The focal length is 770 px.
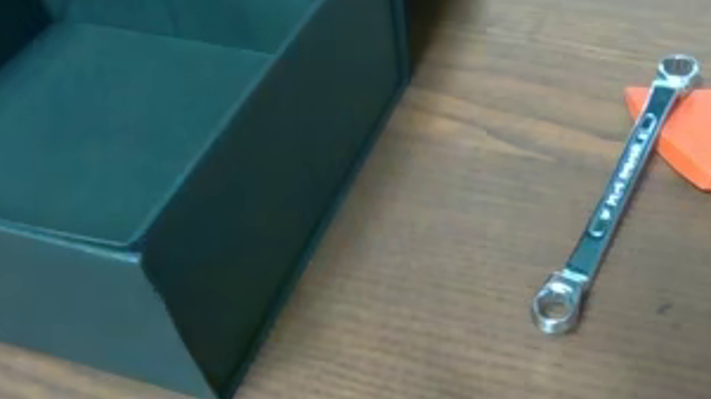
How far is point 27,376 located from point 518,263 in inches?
6.89

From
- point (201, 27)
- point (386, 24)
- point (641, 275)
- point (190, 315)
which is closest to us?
point (190, 315)

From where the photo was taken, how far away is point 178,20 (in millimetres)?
398

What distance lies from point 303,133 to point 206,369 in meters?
0.087

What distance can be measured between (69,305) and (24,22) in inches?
8.80

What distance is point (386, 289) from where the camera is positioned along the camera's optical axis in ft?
0.932

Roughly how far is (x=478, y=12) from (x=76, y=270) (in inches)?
10.19

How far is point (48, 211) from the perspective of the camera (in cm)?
33.2

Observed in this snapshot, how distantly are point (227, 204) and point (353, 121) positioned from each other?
0.090 m

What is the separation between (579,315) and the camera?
264 millimetres

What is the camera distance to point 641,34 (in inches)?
14.77

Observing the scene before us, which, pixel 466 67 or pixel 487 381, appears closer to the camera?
pixel 487 381

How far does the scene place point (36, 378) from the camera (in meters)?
0.277

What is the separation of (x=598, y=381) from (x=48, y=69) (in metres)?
0.301

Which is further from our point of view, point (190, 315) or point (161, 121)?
point (161, 121)

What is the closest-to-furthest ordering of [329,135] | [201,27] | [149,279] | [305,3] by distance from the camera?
[149,279]
[329,135]
[305,3]
[201,27]

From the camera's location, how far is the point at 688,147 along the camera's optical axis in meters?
0.302

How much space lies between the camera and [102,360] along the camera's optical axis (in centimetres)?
26.6

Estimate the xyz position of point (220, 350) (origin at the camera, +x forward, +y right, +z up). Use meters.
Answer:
(0.254, -0.042, -0.048)

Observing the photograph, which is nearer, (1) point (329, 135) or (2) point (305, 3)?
(1) point (329, 135)

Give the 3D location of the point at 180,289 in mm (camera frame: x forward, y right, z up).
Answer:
(226, -48, -25)

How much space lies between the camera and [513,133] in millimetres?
335

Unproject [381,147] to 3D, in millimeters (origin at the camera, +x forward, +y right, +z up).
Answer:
(337, 13, 23)
